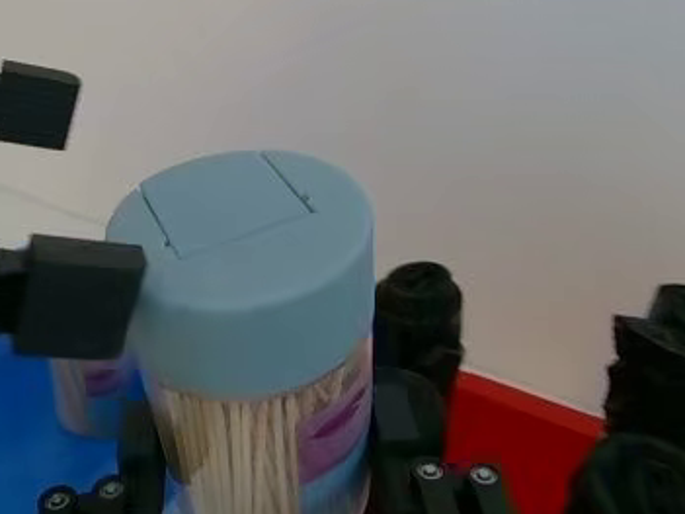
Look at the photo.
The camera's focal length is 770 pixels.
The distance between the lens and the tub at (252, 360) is 12.4 centimeters.
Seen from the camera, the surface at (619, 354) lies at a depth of 32.9 centimeters.
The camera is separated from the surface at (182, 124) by 56.7 centimeters.
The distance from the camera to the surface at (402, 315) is 32.0 centimeters.
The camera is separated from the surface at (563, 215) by 46.3 centimeters.
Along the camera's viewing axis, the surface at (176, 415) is 14.0 centimeters out.
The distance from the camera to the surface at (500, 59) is 43.4 centimeters.
